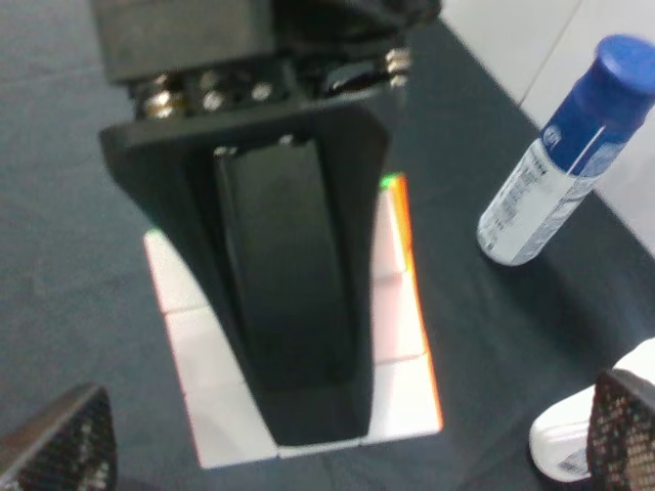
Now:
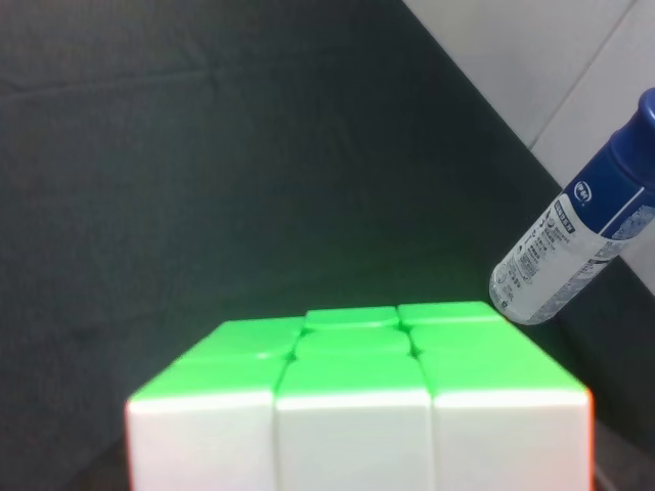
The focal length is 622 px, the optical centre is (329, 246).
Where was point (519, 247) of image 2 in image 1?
[501, 193]
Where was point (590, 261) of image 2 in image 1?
[561, 200]
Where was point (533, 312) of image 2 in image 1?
[516, 252]
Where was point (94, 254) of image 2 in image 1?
[121, 213]
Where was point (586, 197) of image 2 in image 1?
[555, 140]
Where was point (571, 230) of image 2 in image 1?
[543, 172]
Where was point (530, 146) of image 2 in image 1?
[519, 104]
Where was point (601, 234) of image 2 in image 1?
[569, 173]
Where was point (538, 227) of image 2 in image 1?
[516, 173]
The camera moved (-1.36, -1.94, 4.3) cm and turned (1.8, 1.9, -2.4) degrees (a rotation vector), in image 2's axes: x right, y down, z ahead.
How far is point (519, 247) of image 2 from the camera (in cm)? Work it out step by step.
Match in image 1: (501, 193)
Lens distortion: small
Corrected for the turn = (501, 193) rotated by (-1.8, -1.9, 2.4) degrees = (480, 220)
Parallax in x = 480 - 519 = -39 px
Pixels from centre = 480 - 329 = 151 px
Depth = (focal length × move right - pixels from centre × move ahead) / parallax = (622 × (-1.36) - 151 × 4.3) / (-39) = (-845.92 - 649.3) / (-39) = -1495.22 / (-39) = 38.3 cm
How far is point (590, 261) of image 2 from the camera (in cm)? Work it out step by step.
Match in image 1: (561, 200)
Lens distortion: small
Corrected for the turn = (561, 200) rotated by (-1.8, -1.9, 2.4) degrees = (539, 229)
Parallax in x = 539 - 590 = -51 px
Pixels from centre = 539 - 329 = 210 px
Depth = (focal length × move right - pixels from centre × move ahead) / parallax = (622 × (-1.36) - 210 × 4.3) / (-51) = (-845.92 - 903) / (-51) = -1748.92 / (-51) = 34.3 cm
